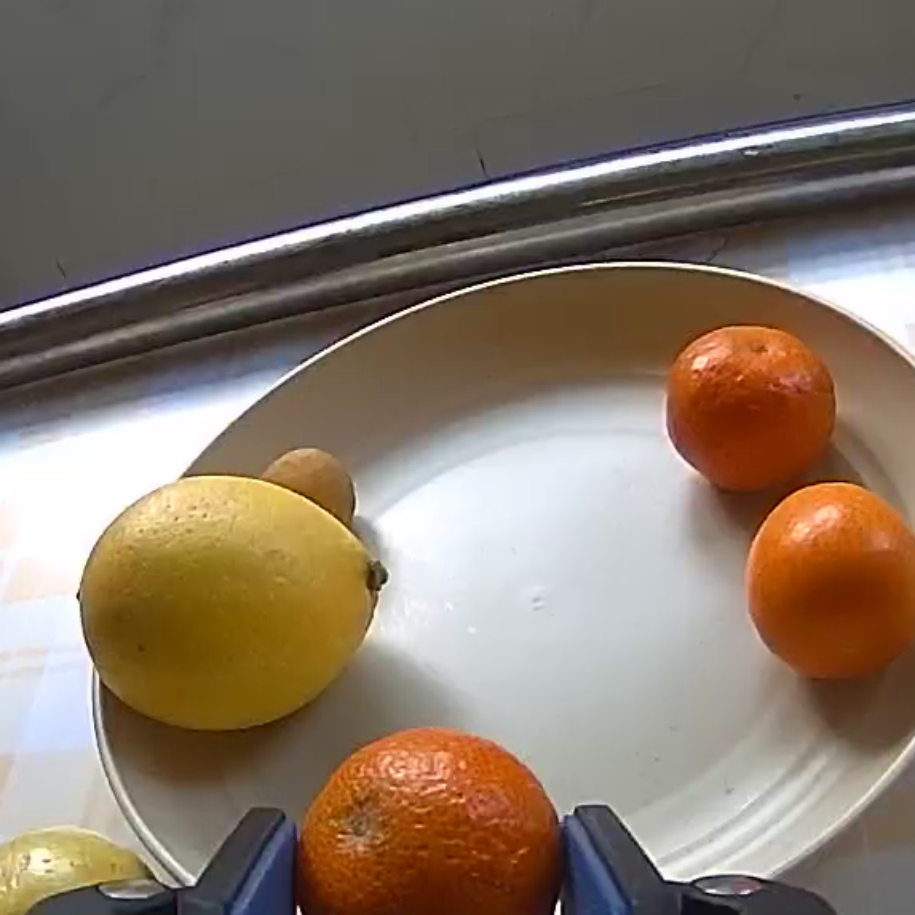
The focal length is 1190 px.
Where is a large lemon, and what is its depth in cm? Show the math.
Pixel: (229, 593)
Edge pixels: (108, 528), (332, 678)
Apparent size = √((332 - 108)² + (678 - 528)²) = 270 px
Physical size ≈ 5.6 cm
Distance = focal length · physical size / apparent size = 1190 · 5.6 / 270 = 24.7 cm
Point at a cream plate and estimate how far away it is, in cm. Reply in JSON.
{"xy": [566, 601], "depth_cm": 26.3}
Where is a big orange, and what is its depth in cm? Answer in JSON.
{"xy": [431, 839], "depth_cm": 12.6}
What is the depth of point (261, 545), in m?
0.236
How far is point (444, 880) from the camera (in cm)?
12.4
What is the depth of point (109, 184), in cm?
145.0
